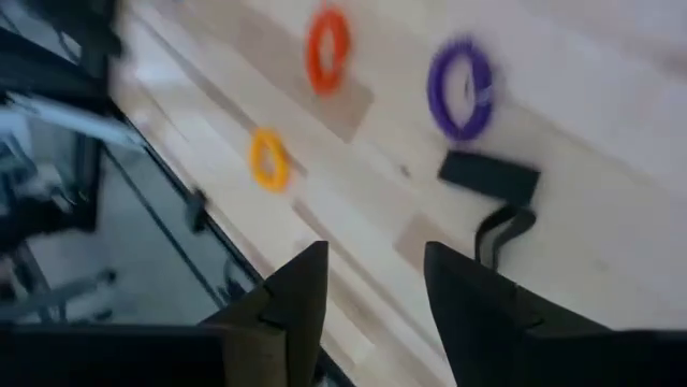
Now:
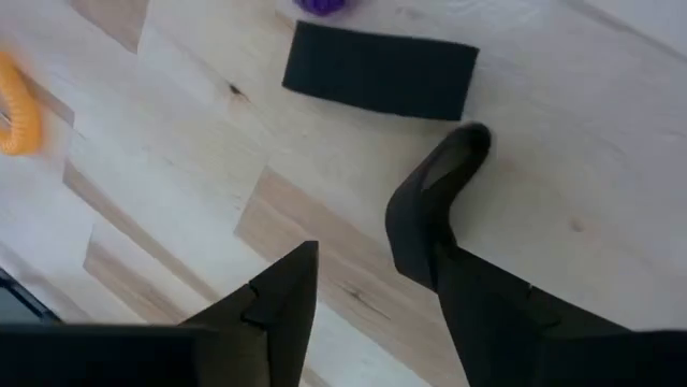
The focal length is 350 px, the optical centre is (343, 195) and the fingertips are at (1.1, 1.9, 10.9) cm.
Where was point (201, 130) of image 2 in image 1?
[381, 189]
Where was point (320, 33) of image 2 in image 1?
[462, 156]
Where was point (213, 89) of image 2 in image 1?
[391, 169]
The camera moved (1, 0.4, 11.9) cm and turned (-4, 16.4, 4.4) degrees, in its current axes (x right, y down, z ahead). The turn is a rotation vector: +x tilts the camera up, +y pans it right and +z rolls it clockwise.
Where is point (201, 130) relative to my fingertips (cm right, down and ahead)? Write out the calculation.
Same point in image 1: (381, 189)
Lens distortion: small
With the camera's turn undone = (381, 189) rotated by (4, -16.4, -4.4) degrees = (278, 165)
Parallax in x = 278 − 201 = 77 px
Pixels from centre = 278 − 343 = -65 px
Depth = (focal length × move right − pixels from centre × move ahead) ÷ parallax = (350 × 1 − (-65) × 11.9) ÷ 77 = (350 − (-773.5)) ÷ 77 = 1123.5 ÷ 77 = 14.6 cm
Right of the camera = (x − centre x) × depth ÷ focal length = (201 − 343) × 14.6 ÷ 350 = -5.9 cm
Down from the camera = (y − centre y) × depth ÷ focal length = (130 − 195) × 14.6 ÷ 350 = -2.7 cm
Offset = (right, down, depth) − fingertips = (-5.9, -2.7, 14.6) − (1.1, 1.9, 10.9) = (-7.0, -4.6, 3.7) cm
Between the fingers? no
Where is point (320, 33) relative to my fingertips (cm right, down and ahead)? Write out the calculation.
Same point in image 1: (462, 156)
Lens distortion: small
With the camera's turn undone = (462, 156) rotated by (4, -16.4, -4.4) degrees = (354, 129)
Parallax in y = 129 − 33 = 96 px
Pixels from centre = 129 − 195 = -66 px
Depth = (focal length × move down − pixels from centre × move ahead) ÷ parallax = (350 × 0.4 − (-66) × 11.9) ÷ 96 = (140 − (-785.4)) ÷ 96 = 925.4 ÷ 96 = 9.6 cm
Right of the camera = (x − centre x) × depth ÷ focal length = (320 − 343) × 9.6 ÷ 350 = -0.6 cm
Down from the camera = (y − centre y) × depth ÷ focal length = (33 − 195) × 9.6 ÷ 350 = -4.4 cm
Offset = (right, down, depth) − fingertips = (-0.6, -4.4, 9.6) − (1.1, 1.9, 10.9) = (-1.7, -6.3, -1.3) cm
Between the fingers? no
